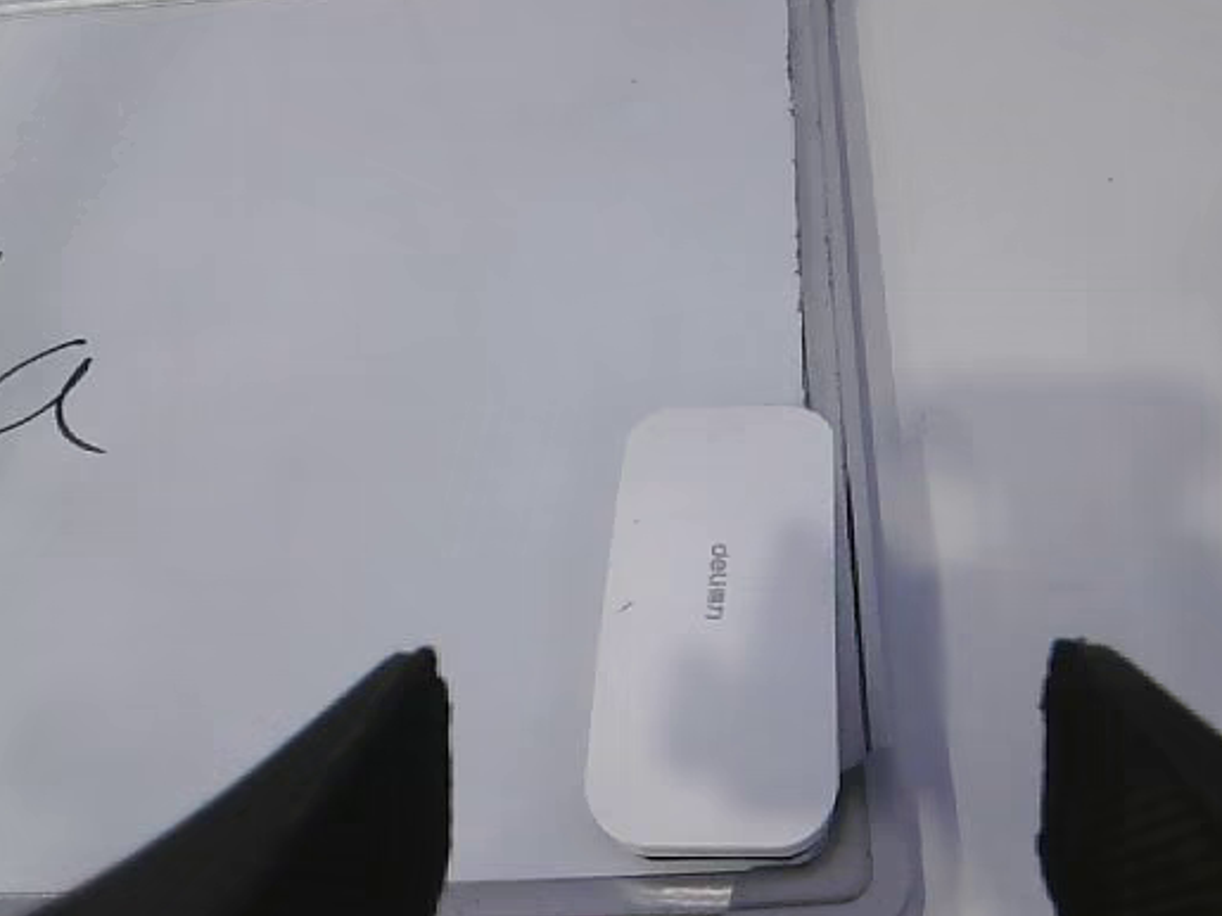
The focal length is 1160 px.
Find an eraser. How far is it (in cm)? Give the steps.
Location: (715, 630)
Endpoints: (599, 634), (836, 634)
Apparent span = 836 - 599 = 237 px
Physical span ≈ 6.1 cm
Depth = focal length × physical span / apparent span = 1160 × 6.1 / 237 = 29.9 cm
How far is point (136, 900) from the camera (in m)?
0.08
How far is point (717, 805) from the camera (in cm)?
26.9
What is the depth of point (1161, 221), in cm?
41.9
